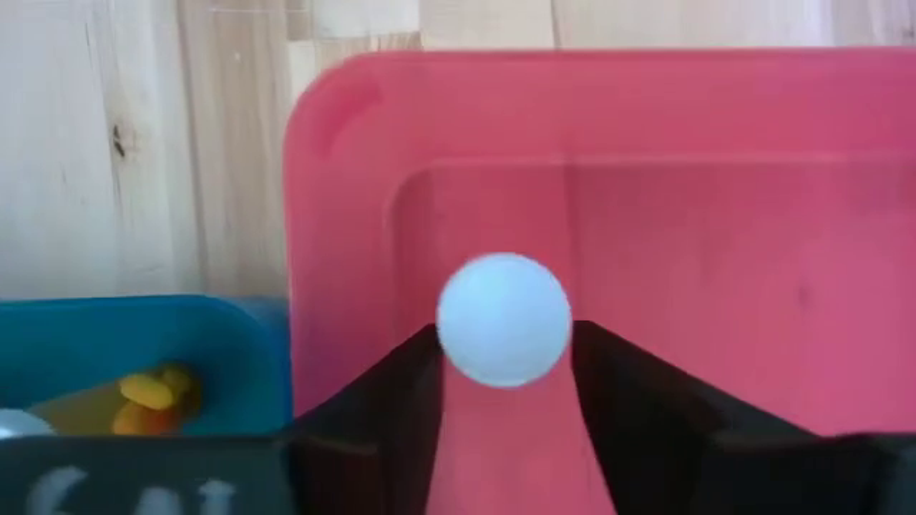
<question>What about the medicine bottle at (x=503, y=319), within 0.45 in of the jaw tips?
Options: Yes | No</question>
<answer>No</answer>
